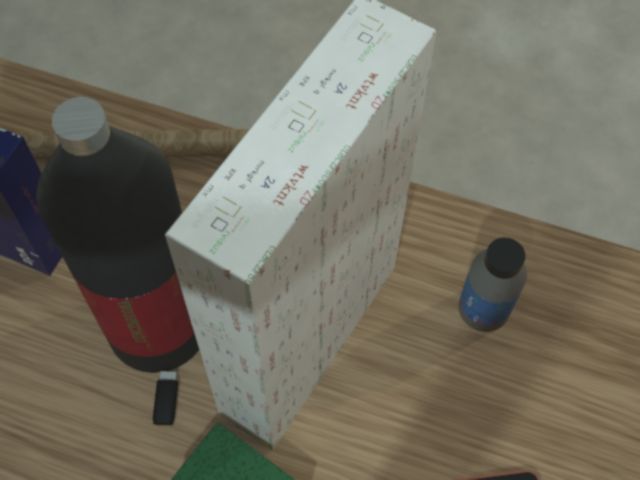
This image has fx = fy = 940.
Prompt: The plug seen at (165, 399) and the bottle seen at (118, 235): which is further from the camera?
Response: The plug.

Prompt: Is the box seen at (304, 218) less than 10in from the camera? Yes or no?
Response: No.

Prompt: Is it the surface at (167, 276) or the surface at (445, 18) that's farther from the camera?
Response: The surface at (445, 18).

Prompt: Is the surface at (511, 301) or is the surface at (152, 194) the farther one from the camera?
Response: The surface at (511, 301).

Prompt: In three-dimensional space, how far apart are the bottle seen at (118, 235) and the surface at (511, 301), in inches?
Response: 13.2in.

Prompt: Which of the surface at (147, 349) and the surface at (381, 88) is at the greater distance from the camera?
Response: The surface at (147, 349).

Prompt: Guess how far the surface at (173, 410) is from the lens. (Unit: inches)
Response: 30.4in.

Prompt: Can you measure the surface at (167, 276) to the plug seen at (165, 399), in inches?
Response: 6.3in.

